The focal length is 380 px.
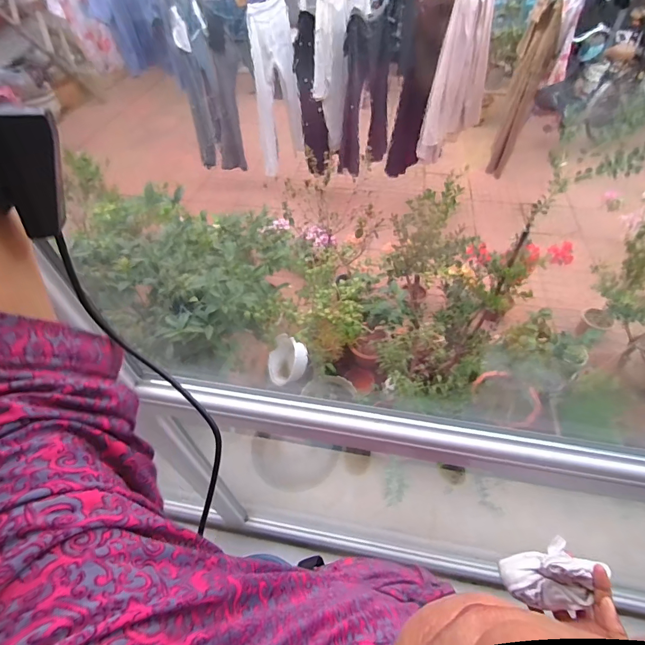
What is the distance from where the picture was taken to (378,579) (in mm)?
480

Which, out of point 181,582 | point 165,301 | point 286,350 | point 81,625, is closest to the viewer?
point 81,625

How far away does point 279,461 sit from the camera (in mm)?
1640

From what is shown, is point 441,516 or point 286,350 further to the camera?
point 286,350

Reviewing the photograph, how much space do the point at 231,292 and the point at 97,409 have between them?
105.6 centimetres

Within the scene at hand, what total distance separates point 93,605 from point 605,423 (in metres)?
1.932

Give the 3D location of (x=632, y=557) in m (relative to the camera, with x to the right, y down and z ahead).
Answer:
(1.126, 0.855, 1.369)

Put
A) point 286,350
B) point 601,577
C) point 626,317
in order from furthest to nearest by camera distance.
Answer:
point 286,350
point 626,317
point 601,577

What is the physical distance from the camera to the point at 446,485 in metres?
1.563

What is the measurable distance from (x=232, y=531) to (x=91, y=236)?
1.264 m

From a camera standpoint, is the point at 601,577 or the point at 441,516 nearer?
the point at 601,577

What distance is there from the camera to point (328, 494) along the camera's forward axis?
1550 millimetres

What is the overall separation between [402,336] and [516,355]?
19.63 inches

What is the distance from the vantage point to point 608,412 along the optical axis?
1.612 meters

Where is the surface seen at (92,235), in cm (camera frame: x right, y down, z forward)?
(-90.8, -34.3, 148.5)

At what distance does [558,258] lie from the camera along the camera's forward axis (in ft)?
7.314

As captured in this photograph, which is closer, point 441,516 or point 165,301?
point 165,301

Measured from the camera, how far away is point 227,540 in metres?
1.396

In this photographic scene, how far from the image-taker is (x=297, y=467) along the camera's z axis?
5.453 feet

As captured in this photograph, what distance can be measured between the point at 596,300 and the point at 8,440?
2.804 metres

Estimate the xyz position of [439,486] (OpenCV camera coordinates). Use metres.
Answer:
(0.491, 0.685, 1.577)

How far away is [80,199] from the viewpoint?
231.3 cm

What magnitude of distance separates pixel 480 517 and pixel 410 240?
1.157 m
